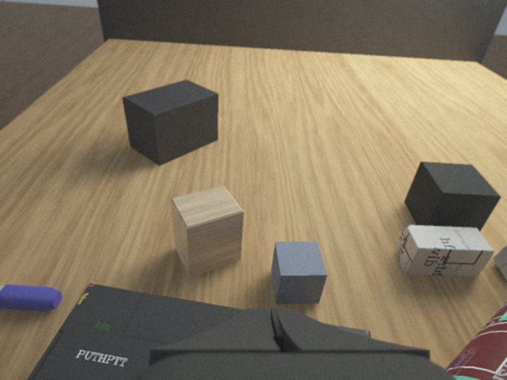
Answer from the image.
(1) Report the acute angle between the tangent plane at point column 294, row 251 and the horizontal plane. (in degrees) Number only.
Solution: 0
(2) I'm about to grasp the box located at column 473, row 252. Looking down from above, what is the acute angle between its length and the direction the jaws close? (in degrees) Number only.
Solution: 0
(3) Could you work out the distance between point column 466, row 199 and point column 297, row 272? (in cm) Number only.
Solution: 16
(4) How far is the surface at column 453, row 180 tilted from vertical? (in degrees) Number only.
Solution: 90
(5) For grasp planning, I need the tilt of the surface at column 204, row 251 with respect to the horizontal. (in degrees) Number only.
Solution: 90
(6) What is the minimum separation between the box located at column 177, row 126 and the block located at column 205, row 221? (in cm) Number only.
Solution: 12
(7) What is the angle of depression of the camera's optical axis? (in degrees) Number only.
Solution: 37
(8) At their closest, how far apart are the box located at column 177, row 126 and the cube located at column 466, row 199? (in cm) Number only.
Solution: 22
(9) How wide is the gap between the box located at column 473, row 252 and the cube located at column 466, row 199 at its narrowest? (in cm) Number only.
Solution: 2
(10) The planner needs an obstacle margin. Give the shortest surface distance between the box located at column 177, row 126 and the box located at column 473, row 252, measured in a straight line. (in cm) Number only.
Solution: 24
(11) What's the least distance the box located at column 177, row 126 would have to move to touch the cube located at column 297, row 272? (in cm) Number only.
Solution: 18
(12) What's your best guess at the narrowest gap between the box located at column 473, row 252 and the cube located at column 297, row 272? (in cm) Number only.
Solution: 8
